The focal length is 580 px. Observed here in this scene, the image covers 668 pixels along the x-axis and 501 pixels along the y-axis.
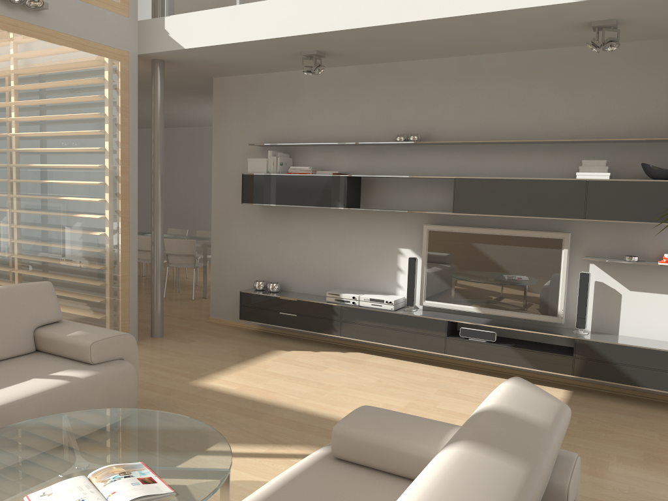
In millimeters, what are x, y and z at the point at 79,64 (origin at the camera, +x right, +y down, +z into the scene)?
(-2116, -1542, 4806)

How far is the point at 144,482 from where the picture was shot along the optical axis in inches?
84.9

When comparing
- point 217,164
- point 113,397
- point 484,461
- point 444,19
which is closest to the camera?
point 484,461

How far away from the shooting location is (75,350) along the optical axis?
3.47 meters

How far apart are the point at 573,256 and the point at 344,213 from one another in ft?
6.93

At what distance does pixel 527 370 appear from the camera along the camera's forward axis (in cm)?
489

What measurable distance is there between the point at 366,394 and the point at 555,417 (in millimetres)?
2533

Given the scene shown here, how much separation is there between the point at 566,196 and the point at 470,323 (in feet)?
4.15

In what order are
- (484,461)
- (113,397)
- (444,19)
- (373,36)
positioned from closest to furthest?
(484,461) → (113,397) → (444,19) → (373,36)

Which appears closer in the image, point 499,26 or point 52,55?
point 499,26

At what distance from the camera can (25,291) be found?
368cm

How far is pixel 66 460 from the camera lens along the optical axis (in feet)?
7.75

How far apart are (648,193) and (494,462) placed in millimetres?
3337

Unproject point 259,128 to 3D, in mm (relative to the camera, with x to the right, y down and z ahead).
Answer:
(-782, -1281, 6059)

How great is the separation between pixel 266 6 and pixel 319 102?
4.11 feet

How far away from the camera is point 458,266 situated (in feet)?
16.5

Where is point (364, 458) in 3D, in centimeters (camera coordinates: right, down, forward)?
(12, 81, 224)

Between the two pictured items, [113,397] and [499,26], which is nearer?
[113,397]

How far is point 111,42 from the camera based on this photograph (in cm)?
506

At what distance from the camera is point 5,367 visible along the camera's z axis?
333 cm

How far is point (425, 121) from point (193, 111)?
16.6ft

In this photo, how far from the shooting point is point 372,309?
5.23 meters

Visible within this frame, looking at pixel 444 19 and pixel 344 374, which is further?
pixel 344 374
